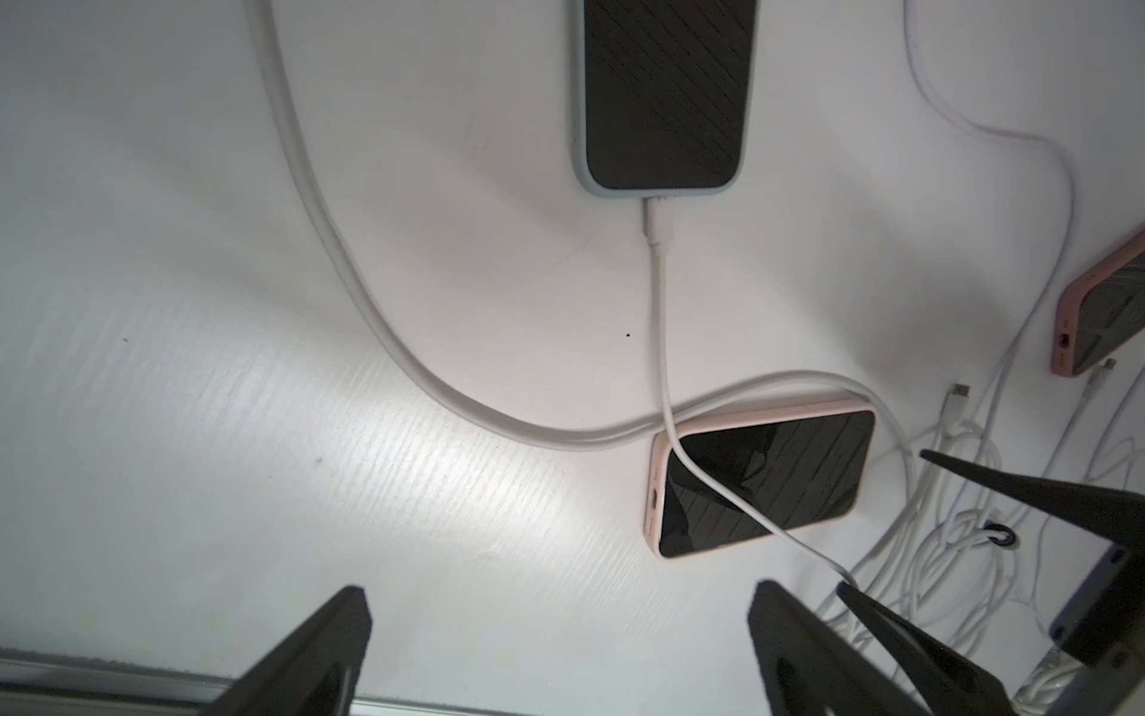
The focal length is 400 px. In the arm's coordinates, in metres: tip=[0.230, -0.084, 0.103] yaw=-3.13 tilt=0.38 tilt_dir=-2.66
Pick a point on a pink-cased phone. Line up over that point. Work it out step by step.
Pink-cased phone: at (705, 423)
Spot straight below the gripper: (495, 427)
Offset right in the image ≈ 0.110 m
Offset up in the image ≈ -0.013 m
Image right, in the arm's axes = (cos(yaw), sin(yaw)) = (cos(-3.13), sin(-3.13)) = (-1.000, -0.012)
Image up, in the arm's axes = (-sin(yaw), cos(yaw)) = (0.012, -1.000)
Move = offset right × image right + offset up × image up = 0.110 × (-1.000, -0.012) + (-0.013) × (0.012, -1.000) = (-0.110, 0.012) m
Target = tip + move = (0.230, -0.084) + (-0.110, 0.012) = (0.120, -0.072) m
Length of the move = √((-0.110)² + 0.012²) = 0.111 m
Lined up before moving (within 0.02 m)? 0.111 ≥ 0.02, so no
